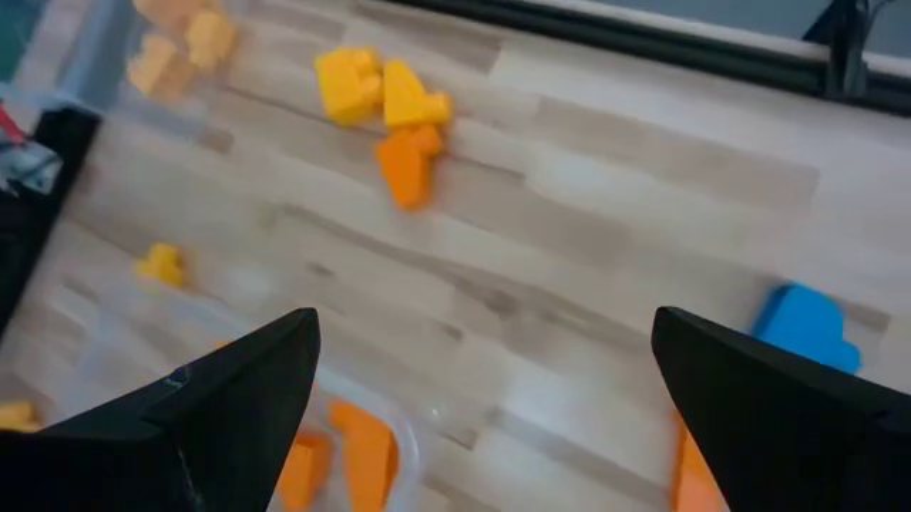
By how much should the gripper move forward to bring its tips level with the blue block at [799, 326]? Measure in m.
0.173 m in the pointing direction.
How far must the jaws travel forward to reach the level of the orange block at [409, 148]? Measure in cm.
About 31.6 cm.
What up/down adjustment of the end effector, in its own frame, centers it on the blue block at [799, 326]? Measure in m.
Shift 0.097 m down.
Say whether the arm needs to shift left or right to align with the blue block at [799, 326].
Confirmed: right.
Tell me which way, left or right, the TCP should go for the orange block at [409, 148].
From what I can see, left.
